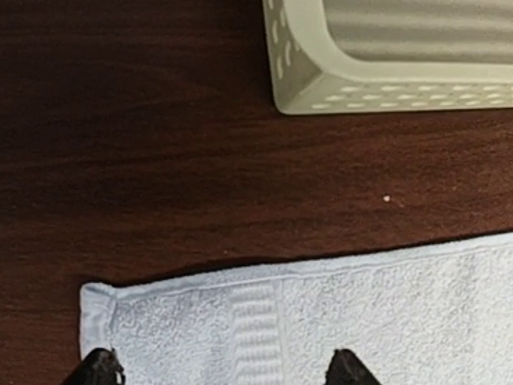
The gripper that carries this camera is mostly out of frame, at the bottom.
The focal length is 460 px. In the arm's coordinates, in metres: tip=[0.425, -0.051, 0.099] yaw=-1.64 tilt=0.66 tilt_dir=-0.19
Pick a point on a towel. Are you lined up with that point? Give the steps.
Towel: at (505, 340)
Where the gripper would land if lowered vertically: (200, 315)
Gap right in the image ≈ 0.152 m
Gap up in the image ≈ -0.028 m
Image right, in the arm's axes = (cos(yaw), sin(yaw)) = (cos(-1.64), sin(-1.64)) = (-0.069, -0.998)
Image up, in the arm's axes = (-sin(yaw), cos(yaw)) = (0.998, -0.069)
Move = gap right * image right + gap up * image up = 0.152 * (-0.069, -0.998) + (-0.028) * (0.998, -0.069) = (-0.038, -0.150) m
Target = tip + move = (0.425, -0.051) + (-0.038, -0.150) = (0.387, -0.201) m
Distance to move = sqrt((-0.038)^2 + (-0.150)^2) = 0.155 m
Lined up (within 0.02 m)? 0.155 >= 0.02, so no
